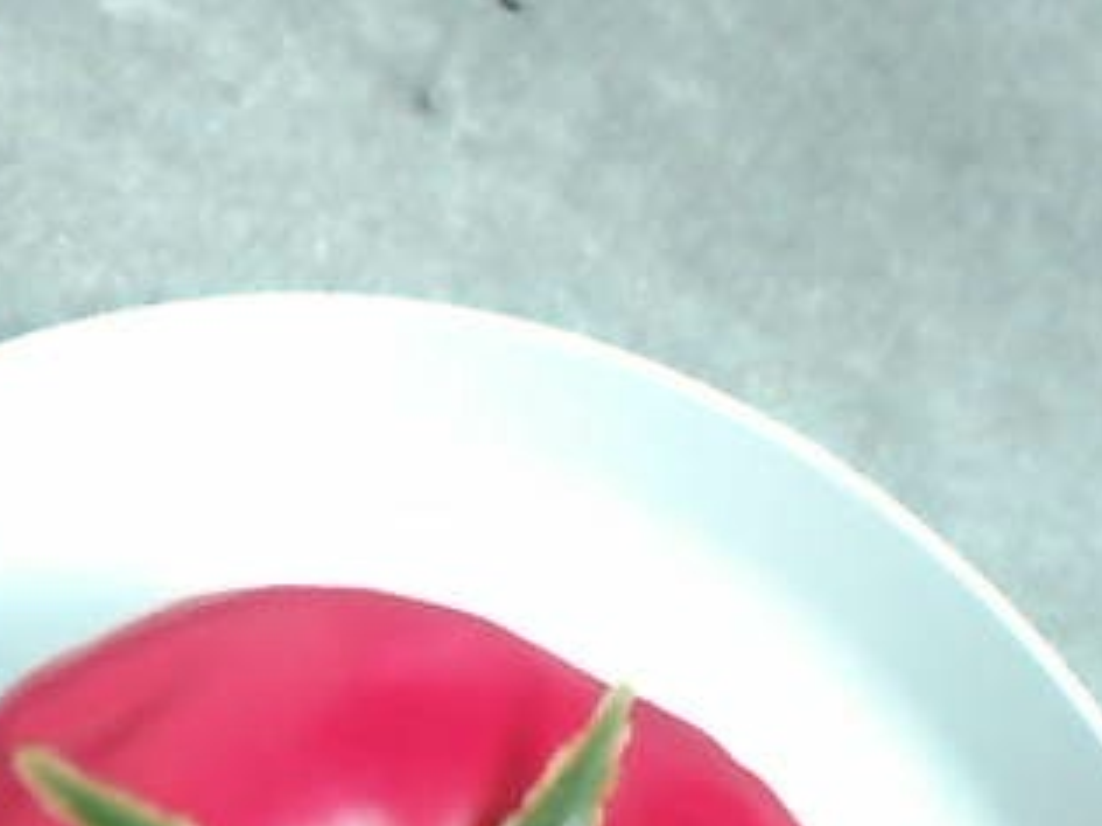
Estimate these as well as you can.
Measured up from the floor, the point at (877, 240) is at 0 millimetres.
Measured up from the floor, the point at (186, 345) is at 18 millimetres.
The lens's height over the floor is 171 millimetres.
